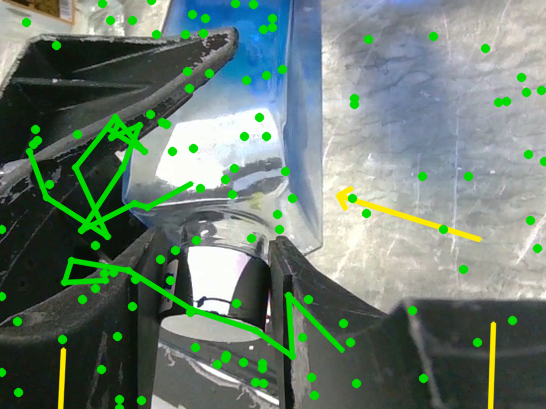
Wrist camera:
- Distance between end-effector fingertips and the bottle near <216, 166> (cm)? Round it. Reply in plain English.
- It's 3 cm.
